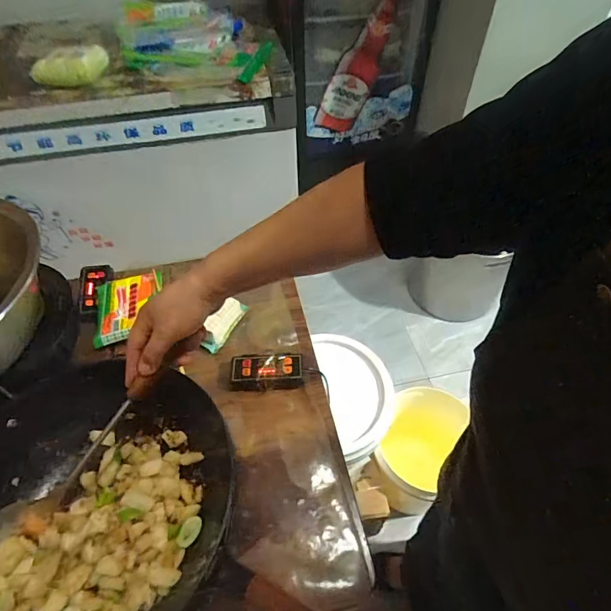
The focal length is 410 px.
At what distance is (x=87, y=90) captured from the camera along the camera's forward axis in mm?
1282

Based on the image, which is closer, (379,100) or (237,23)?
(237,23)

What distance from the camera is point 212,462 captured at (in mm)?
554

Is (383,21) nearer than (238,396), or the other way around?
(238,396)

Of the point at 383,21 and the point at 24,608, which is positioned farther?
the point at 383,21

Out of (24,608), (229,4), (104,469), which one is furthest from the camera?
(229,4)

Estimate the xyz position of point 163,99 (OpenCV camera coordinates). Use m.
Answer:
(-0.444, -0.644, 1.284)

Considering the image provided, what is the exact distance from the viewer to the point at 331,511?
0.596 m

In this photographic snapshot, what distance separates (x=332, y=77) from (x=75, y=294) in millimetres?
1477

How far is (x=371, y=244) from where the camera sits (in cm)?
44.6

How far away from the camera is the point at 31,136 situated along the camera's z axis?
4.197 ft

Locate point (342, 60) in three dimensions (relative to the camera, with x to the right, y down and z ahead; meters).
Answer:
(0.156, -1.041, 1.741)

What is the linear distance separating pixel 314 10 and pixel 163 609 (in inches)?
72.51

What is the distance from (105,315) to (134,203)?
1.032 metres

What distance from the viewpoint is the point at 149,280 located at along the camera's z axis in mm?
808

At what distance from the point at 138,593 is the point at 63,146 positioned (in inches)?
53.48

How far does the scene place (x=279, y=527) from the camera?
0.582 metres

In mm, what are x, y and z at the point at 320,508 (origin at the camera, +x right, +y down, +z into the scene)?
(22, 296, 598)

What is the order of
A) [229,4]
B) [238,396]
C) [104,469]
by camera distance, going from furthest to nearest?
[229,4]
[238,396]
[104,469]

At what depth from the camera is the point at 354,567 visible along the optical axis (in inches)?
21.88

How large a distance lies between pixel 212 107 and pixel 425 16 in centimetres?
108.2

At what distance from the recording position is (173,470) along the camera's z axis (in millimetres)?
525

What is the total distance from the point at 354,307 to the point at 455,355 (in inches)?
18.51
